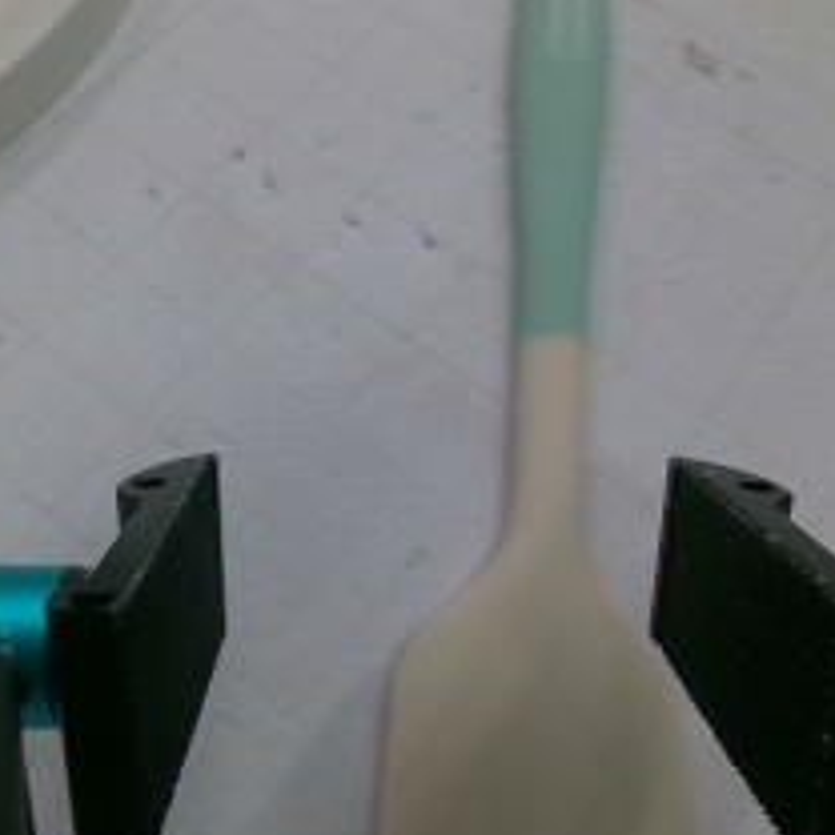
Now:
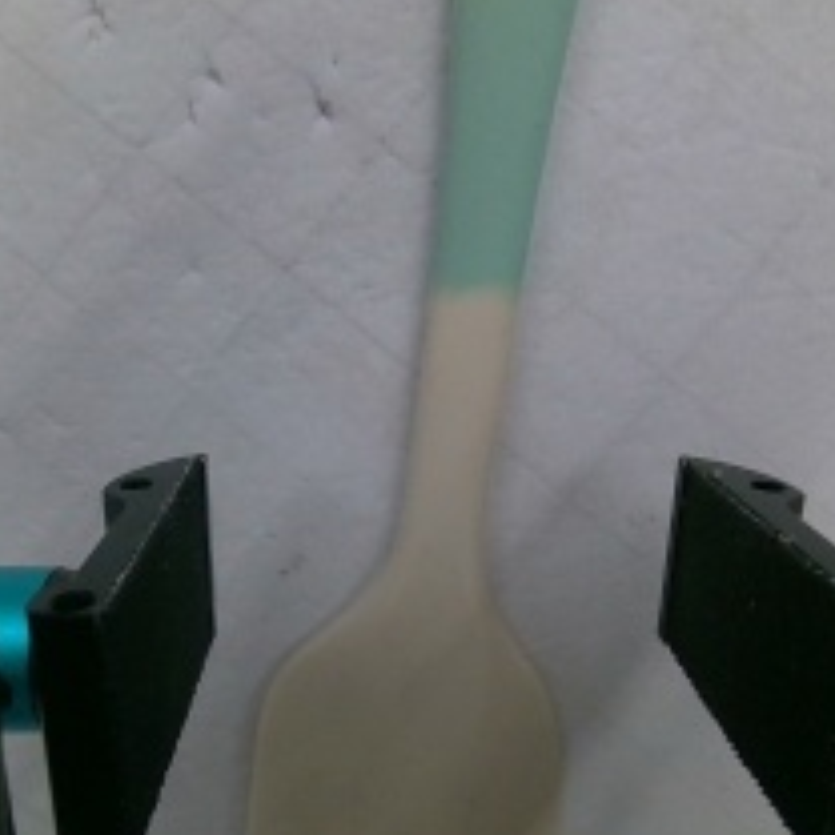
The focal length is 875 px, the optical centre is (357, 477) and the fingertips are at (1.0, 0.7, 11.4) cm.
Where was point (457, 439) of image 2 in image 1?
[550, 450]
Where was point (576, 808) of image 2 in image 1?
[703, 782]
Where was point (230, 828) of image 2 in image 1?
[361, 817]
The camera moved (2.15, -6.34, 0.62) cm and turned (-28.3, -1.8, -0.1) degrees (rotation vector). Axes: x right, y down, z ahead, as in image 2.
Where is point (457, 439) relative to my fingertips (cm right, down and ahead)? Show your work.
Match in image 1: (550, 450)
Lens distortion: small
With the camera's turn undone = (550, 450) rotated by (28.3, 1.8, 0.1) degrees = (613, -32)
Disparity in y = -32 − 439 = -471 px
Pixels from centre = -32 − 477 = -509 px
Depth = (focal length × move down − pixels from centre × move ahead) ÷ disparity = (875 × (-6.34) − (-509) × 0.62) ÷ (-471) = (-5547.5 − (-315.58)) ÷ (-471) = -5231.92 ÷ (-471) = 11.1 cm
Right of the camera = (x − centre x) × depth ÷ focal length = (457 − 357) × 11.1 ÷ 875 = 1.3 cm
Down from the camera = (y − centre y) × depth ÷ focal length = (439 − 477) × 11.1 ÷ 875 = -0.5 cm
Offset = (right, down, depth) − fingertips = (1.3, -0.5, 11.1) − (1.0, 0.7, 11.4) = (0.3, -1.2, -0.3) cm
Would the fingertips close on that exact spot? maybe
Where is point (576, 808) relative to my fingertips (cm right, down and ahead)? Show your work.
Match in image 1: (703, 782)
Lens distortion: small
With the camera's turn undone = (703, 782) rotated by (28.3, 1.8, 0.1) degrees = (719, 339)
Disparity in y = 339 − 808 = -469 px
Pixels from centre = 339 − 477 = -138 px
Depth = (focal length × move down − pixels from centre × move ahead) ÷ disparity = (875 × (-6.34) − (-138) × 0.62) ÷ (-469) = (-5547.5 − (-85.56)) ÷ (-469) = -5461.94 ÷ (-469) = 11.6 cm
Right of the camera = (x − centre x) × depth ÷ focal length = (576 − 357) × 11.6 ÷ 875 = 2.9 cm
Down from the camera = (y − centre y) × depth ÷ focal length = (808 − 477) × 11.6 ÷ 875 = 4.4 cm
Offset = (right, down, depth) − fingertips = (2.9, 4.4, 11.6) − (1.0, 0.7, 11.4) = (1.9, 3.7, 0.2) cm
Would the fingertips close on that exact spot? no
